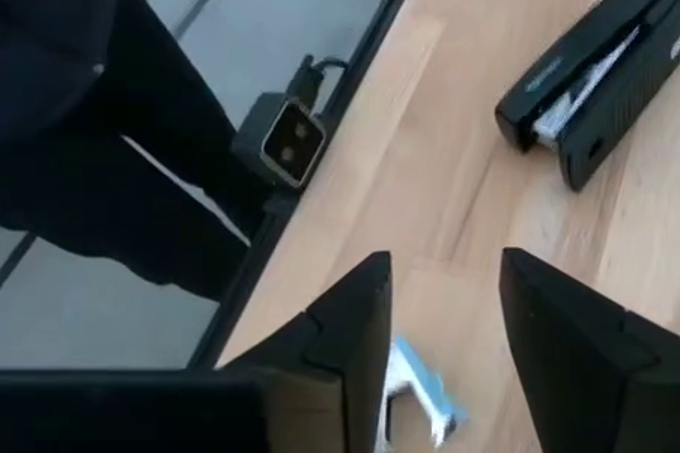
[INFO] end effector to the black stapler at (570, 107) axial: 0.155 m
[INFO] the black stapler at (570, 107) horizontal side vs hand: right
